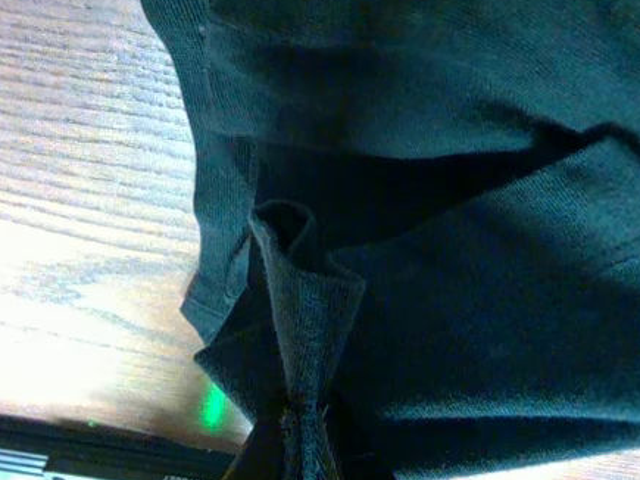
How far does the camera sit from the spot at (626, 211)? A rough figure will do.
13 cm

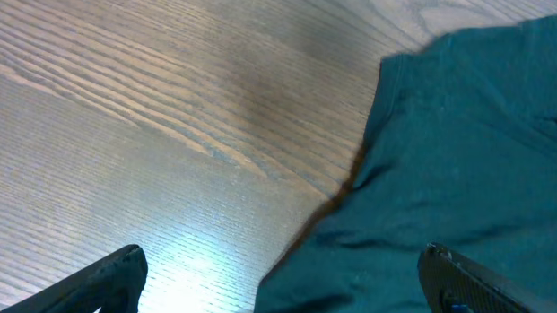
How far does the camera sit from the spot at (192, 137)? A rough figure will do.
30 cm

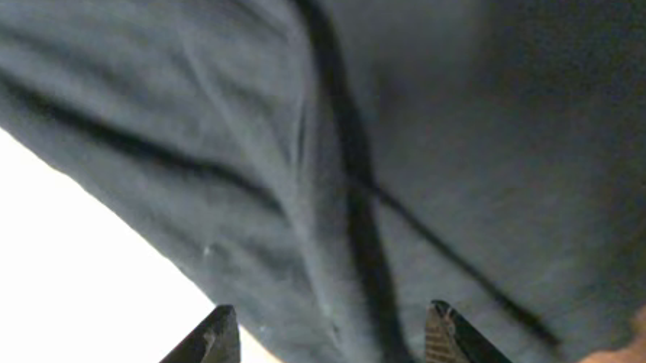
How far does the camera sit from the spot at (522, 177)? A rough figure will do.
19 cm

